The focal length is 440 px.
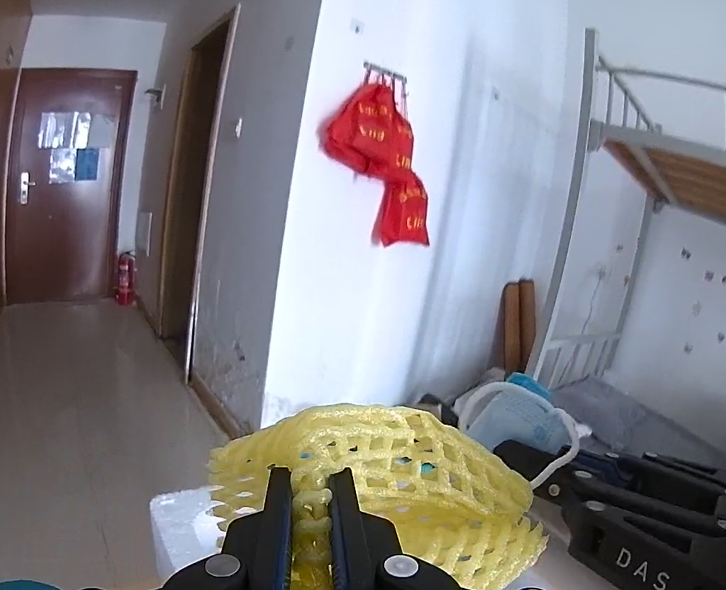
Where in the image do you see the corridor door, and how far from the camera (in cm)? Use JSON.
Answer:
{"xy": [69, 187], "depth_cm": 292.8}

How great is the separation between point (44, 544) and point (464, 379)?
6.873 ft

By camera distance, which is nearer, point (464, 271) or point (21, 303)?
point (464, 271)

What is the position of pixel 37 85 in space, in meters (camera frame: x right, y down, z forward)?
(-2.492, -1.862, 2.505)

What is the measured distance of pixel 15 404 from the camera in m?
1.580

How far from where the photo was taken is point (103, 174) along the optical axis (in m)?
3.096

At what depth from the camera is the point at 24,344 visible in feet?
7.184

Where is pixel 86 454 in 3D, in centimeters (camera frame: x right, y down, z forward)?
(-112.0, 61.6, 141.9)

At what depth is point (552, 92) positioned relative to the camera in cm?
214.5

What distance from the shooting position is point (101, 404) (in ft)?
5.915

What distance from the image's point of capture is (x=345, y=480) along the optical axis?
0.329 feet

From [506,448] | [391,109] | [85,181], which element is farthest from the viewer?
[85,181]

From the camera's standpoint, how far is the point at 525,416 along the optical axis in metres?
0.169

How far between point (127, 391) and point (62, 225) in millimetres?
1945

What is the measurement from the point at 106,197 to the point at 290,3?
2.591m

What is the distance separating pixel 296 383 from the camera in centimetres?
161.4

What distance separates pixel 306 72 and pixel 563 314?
1771 mm

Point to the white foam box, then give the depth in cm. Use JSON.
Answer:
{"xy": [193, 535], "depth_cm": 18.4}

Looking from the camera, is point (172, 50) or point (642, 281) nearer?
point (642, 281)
